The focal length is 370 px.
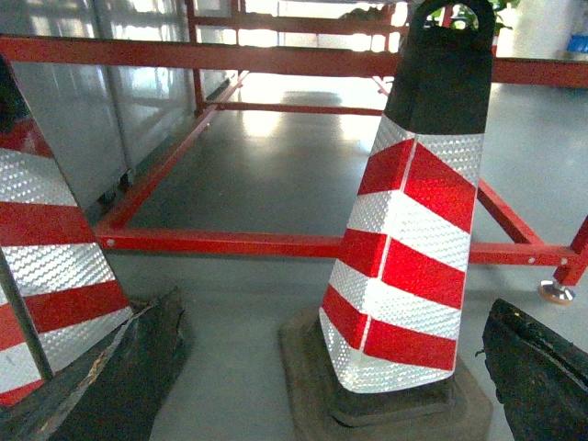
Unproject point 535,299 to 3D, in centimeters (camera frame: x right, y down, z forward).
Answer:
(60.3, 18.0, 95.6)

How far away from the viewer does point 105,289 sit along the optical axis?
1.911 feet

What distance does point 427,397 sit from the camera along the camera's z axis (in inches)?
25.14

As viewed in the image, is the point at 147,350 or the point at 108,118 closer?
the point at 147,350

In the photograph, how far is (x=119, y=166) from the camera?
124.4 cm

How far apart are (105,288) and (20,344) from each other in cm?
13.5

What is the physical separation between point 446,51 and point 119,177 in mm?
1139

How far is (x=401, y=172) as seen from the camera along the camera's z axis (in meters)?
0.457

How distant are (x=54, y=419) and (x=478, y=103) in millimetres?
484

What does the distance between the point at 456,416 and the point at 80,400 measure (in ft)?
2.373

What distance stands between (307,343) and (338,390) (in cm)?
15.3

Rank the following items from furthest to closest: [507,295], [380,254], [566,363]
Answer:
1. [507,295]
2. [380,254]
3. [566,363]

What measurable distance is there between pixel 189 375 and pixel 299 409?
0.743 ft

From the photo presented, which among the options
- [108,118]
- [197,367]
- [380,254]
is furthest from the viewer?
[108,118]

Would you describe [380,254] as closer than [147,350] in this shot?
No

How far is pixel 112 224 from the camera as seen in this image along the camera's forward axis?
0.921m

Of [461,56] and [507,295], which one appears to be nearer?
[461,56]

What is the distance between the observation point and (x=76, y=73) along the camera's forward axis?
3.249 ft

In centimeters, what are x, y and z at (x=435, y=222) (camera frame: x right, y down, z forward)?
(17.5, -0.9, 48.8)

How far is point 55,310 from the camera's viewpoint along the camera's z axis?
502mm

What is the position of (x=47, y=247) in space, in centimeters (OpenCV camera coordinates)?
(-33.7, 2.4, 48.8)

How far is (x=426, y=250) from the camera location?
1.654 feet

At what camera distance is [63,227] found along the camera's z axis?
511 mm
